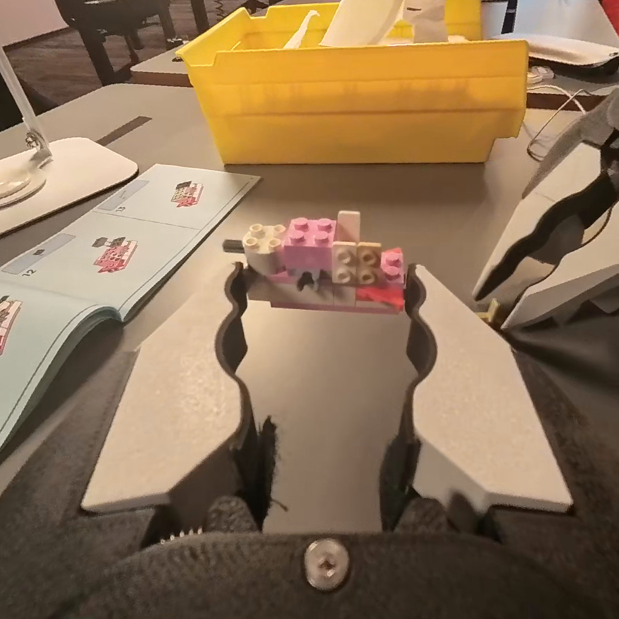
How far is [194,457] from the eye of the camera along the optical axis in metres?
0.069

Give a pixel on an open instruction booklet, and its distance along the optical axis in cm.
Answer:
(75,269), 29.0 cm

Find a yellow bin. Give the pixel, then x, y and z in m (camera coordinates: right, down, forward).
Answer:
[359,98], at (0.045, -0.182, 0.325)

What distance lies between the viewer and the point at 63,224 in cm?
34.4

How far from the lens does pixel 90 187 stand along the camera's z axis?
1.249 feet

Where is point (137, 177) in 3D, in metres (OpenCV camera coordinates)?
(-0.170, -0.134, 0.393)

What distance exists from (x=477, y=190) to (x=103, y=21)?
2651mm

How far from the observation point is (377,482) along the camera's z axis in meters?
0.168

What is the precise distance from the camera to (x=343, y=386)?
203mm

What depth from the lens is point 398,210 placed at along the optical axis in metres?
0.316

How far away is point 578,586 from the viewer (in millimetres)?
50

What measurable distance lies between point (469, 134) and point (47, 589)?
1.272ft

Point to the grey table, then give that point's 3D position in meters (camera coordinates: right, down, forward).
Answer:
(368,196), at (0.055, -0.101, 0.334)

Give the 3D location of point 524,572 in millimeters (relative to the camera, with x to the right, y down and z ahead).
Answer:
(28, 34, 48)

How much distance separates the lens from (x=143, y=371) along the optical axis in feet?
0.290

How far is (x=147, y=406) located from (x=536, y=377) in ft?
0.275

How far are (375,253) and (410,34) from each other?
0.407 m
